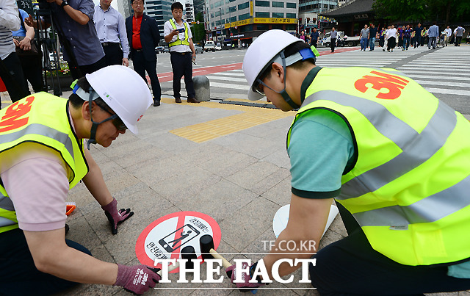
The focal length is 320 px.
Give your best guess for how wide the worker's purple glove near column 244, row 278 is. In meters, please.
0.11 m
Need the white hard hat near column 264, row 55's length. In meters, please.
0.26 m
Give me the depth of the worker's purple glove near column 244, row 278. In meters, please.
1.23 m
